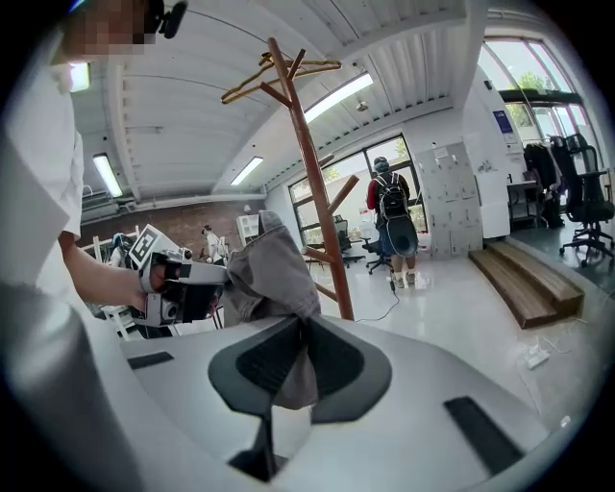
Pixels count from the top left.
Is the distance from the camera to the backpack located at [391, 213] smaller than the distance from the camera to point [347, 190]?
No.

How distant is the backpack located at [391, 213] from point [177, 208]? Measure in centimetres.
The distance is about 495.4 cm.

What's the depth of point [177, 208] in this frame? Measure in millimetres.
It's 3207 mm away.

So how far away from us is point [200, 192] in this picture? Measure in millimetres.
Roughly 3670 mm.

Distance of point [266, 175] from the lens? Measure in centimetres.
It's 413.5 cm away.

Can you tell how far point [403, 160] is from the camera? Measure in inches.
Maybe 101.7 in.

